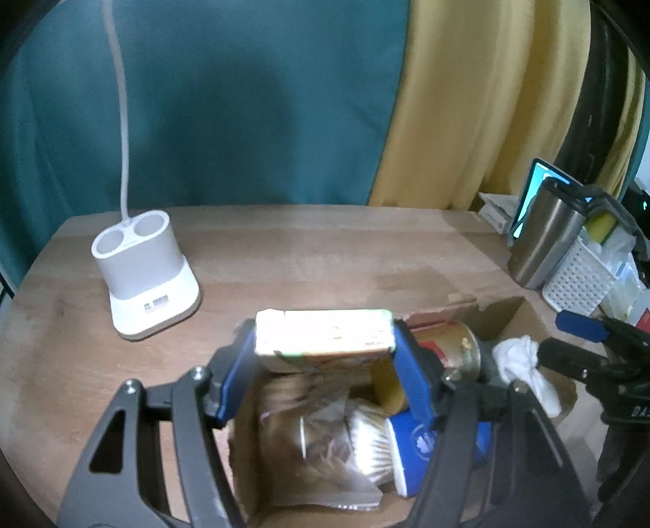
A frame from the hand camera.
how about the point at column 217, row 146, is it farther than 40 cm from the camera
no
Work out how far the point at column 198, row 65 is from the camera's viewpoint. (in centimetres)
approx. 20 cm
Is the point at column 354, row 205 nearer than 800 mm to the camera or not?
yes
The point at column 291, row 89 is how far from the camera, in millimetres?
approx. 255 mm
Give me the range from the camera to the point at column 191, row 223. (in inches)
approx. 13 in
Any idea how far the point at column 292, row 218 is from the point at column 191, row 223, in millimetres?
approx. 152 mm
